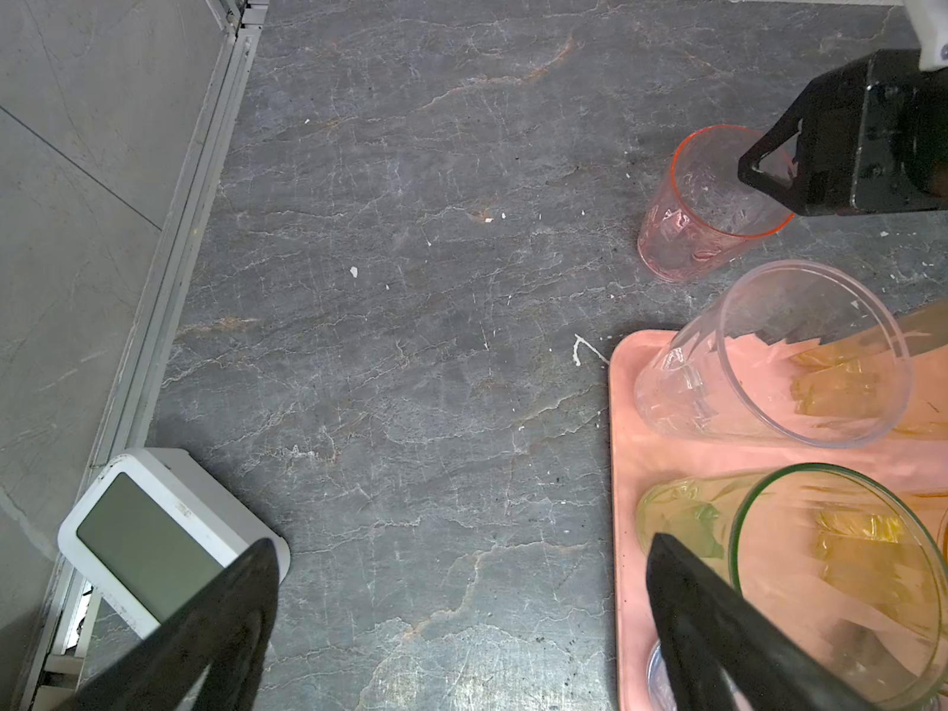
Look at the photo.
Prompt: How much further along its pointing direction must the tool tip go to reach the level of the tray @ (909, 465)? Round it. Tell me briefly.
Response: About 0.16 m.

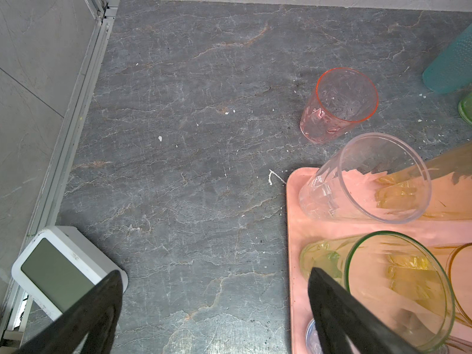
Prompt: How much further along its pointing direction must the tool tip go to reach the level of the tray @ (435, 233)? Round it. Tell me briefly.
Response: About 0.17 m.

